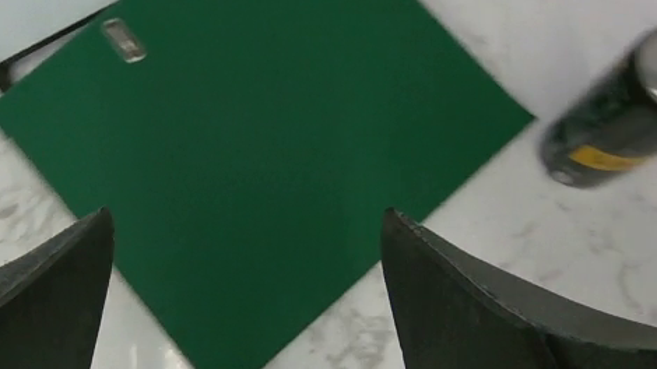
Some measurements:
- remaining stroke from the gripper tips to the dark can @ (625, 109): 12 cm
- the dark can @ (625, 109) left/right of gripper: right
